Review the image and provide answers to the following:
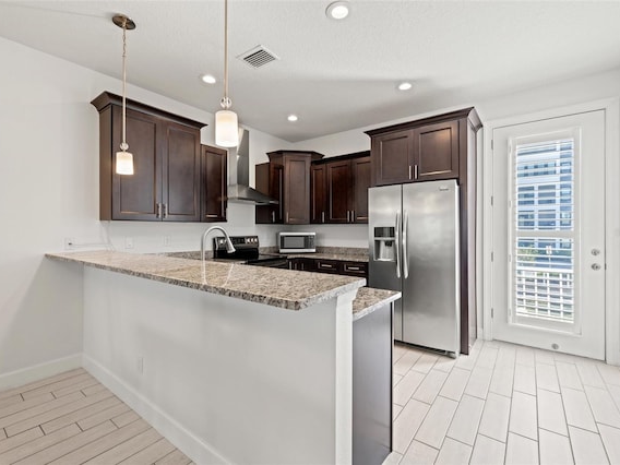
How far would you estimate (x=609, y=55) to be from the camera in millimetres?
2630

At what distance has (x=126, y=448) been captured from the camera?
174cm

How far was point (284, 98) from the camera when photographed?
11.3 feet

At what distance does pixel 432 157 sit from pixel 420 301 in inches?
60.1

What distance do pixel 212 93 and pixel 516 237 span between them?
370 cm

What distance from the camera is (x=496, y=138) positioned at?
3449 millimetres

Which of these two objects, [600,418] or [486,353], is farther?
[486,353]

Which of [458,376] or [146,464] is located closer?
[146,464]

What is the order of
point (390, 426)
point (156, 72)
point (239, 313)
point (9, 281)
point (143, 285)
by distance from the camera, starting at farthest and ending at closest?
point (156, 72)
point (9, 281)
point (143, 285)
point (390, 426)
point (239, 313)

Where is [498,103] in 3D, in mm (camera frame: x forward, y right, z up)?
(3444, 2128, 1464)

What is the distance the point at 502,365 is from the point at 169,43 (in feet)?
13.3

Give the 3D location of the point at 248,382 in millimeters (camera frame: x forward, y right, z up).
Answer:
(1411, -292, -707)

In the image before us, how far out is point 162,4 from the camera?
1987mm

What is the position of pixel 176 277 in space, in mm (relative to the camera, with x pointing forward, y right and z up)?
(1363, -613, -207)

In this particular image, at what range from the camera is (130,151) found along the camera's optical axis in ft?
9.09

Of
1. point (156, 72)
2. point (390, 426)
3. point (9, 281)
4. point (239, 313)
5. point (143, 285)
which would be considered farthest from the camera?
point (156, 72)

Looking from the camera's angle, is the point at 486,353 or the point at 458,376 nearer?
the point at 458,376

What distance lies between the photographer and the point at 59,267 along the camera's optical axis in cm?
266

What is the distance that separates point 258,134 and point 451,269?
3.29 metres

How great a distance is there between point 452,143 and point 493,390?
226 centimetres

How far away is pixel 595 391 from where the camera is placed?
2.40 m

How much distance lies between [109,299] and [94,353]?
643 mm

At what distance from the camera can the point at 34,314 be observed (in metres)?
2.55
